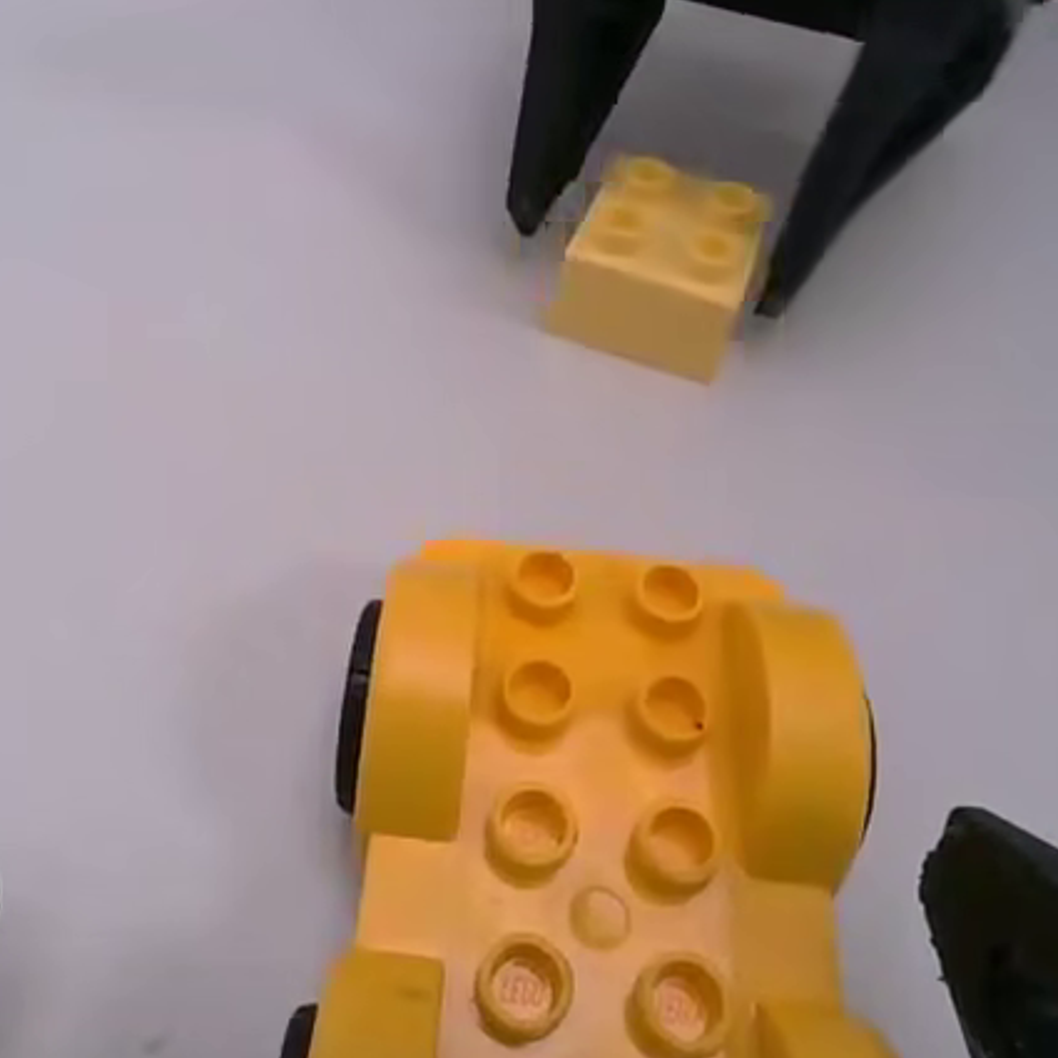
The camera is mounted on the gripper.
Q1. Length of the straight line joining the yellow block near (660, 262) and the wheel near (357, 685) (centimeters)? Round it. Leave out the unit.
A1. 10

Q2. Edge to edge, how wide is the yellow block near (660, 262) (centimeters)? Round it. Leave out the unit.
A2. 3

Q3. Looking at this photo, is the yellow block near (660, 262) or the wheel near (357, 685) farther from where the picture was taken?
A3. yellow block

